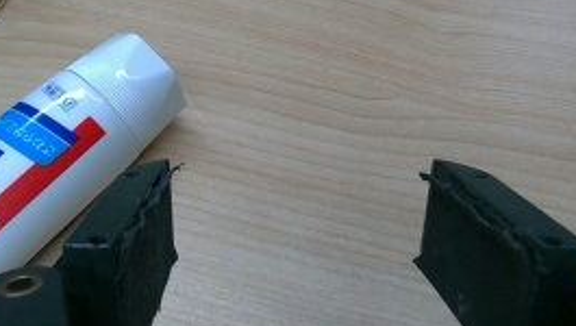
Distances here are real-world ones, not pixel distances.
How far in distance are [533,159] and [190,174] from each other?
0.425ft

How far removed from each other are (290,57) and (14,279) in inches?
6.42

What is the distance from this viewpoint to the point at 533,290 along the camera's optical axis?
0.071 meters

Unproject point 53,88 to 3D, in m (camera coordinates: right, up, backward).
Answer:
(-0.076, 0.024, -0.148)

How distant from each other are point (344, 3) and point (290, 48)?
4.2 cm

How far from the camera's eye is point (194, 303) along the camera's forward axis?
149mm

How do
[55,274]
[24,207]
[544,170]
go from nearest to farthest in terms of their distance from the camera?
[55,274]
[24,207]
[544,170]

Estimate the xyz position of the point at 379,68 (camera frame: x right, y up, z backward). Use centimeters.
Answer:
(3.9, 4.1, -20.8)

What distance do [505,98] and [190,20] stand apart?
14.4 centimetres

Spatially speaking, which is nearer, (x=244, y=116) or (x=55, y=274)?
(x=55, y=274)

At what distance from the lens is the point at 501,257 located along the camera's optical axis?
7.7 centimetres

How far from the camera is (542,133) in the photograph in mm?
191

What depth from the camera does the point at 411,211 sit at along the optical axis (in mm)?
170

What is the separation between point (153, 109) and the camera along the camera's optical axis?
15.9 cm

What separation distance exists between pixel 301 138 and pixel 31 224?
0.327 ft

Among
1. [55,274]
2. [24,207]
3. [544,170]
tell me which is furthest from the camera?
[544,170]

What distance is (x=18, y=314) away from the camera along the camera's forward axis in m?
0.060

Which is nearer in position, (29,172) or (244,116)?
(29,172)

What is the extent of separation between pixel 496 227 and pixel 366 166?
102mm

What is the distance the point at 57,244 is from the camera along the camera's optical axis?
0.513 feet

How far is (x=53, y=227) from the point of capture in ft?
0.479

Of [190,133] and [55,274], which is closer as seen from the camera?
[55,274]

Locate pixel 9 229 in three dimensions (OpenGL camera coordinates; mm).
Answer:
(-83, -20, -135)
